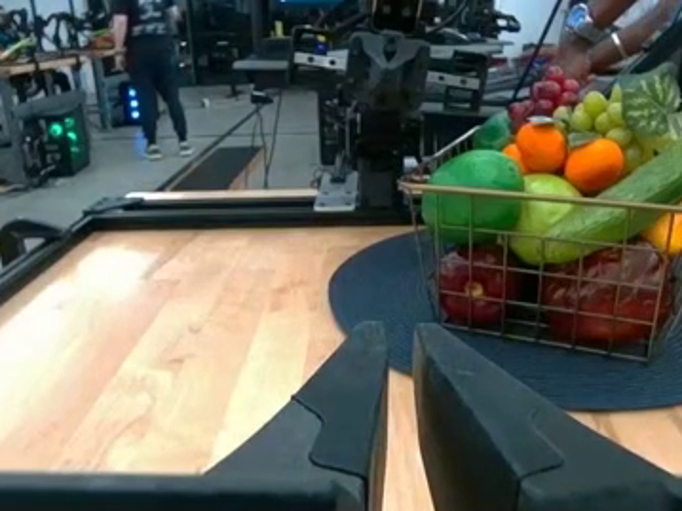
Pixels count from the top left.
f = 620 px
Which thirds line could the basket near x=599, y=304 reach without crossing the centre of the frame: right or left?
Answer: right
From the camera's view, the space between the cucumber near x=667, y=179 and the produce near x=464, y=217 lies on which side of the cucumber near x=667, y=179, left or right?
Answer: left
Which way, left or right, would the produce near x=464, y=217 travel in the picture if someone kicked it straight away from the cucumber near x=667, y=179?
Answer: left
